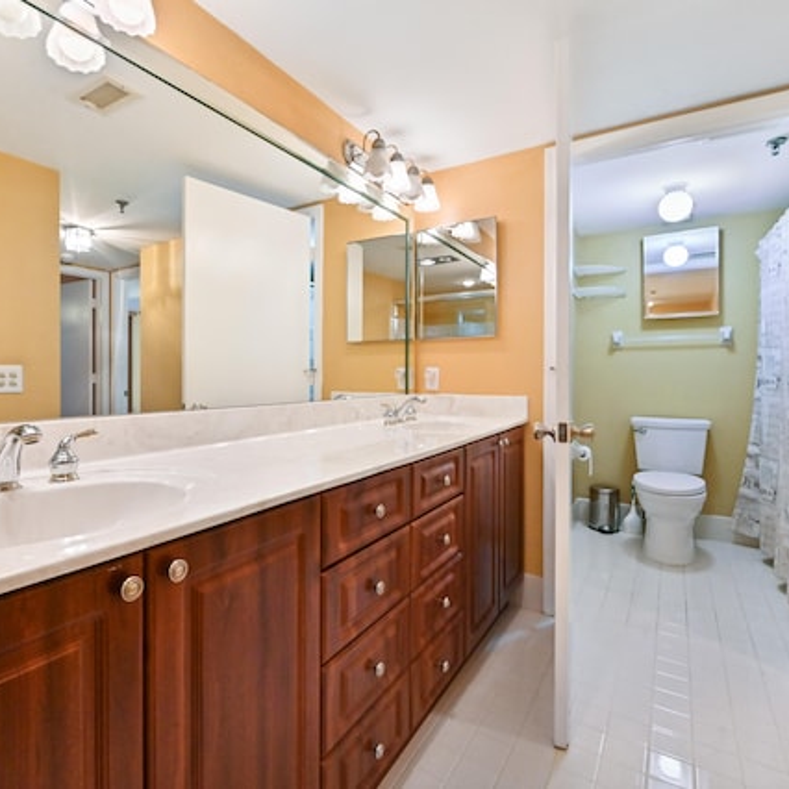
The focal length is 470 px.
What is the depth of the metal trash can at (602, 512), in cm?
312.1
